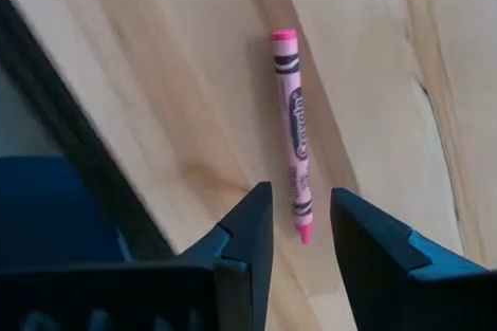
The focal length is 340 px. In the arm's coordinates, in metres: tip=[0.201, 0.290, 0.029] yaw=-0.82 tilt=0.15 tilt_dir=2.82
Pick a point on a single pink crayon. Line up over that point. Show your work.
Single pink crayon: at (293, 121)
Where the gripper would land: (316, 148)
Gap right in the picture ≈ -0.009 m
Gap up in the picture ≈ 0.015 m
Picture right, in the arm's axes = (cos(yaw), sin(yaw)) = (cos(-0.82), sin(-0.82)) = (0.682, -0.731)
Picture up, in the arm's axes = (-sin(yaw), cos(yaw)) = (0.731, 0.682)
Move = gap right * picture right + gap up * picture up = -0.009 * (0.682, -0.731) + 0.015 * (0.731, 0.682) = (0.005, 0.017) m
Target = tip + move = (0.201, 0.290) + (0.005, 0.017) = (0.206, 0.307) m
Distance to move = sqrt(0.005^2 + 0.017^2) = 0.018 m
Lined up before the move (within 0.02 m)? 0.018 < 0.02, so yes
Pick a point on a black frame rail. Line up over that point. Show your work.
Black frame rail: at (51, 109)
Where the gripper would land: (316, 148)
Gap right in the picture ≈ -0.113 m
Gap up in the picture ≈ 0.014 m
Picture right, in the arm's axes = (cos(yaw), sin(yaw)) = (cos(-0.82), sin(-0.82)) = (0.682, -0.731)
Picture up, in the arm's axes = (-sin(yaw), cos(yaw)) = (0.731, 0.682)
Move = gap right * picture right + gap up * picture up = -0.113 * (0.682, -0.731) + 0.014 * (0.731, 0.682) = (-0.067, 0.092) m
Target = tip + move = (0.201, 0.290) + (-0.067, 0.092) = (0.134, 0.382) m
Distance to move = sqrt((-0.067)^2 + 0.092^2) = 0.114 m
Lined up before the move (within 0.02 m)? 0.114 >= 0.02, so no
